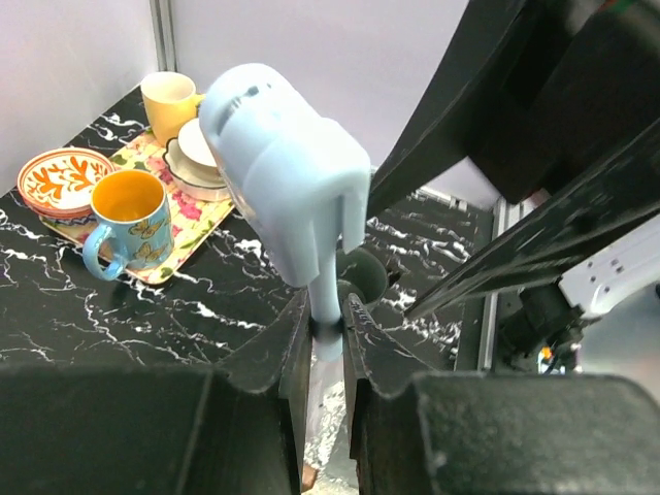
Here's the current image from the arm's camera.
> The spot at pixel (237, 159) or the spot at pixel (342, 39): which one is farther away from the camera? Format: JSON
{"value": "spot at pixel (342, 39)"}
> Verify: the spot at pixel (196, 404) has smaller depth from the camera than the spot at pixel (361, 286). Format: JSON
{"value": true}
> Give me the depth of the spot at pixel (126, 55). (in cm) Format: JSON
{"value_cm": 71}
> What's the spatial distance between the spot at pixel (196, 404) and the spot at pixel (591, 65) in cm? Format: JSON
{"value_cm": 16}
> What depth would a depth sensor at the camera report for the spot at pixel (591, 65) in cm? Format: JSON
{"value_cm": 13}
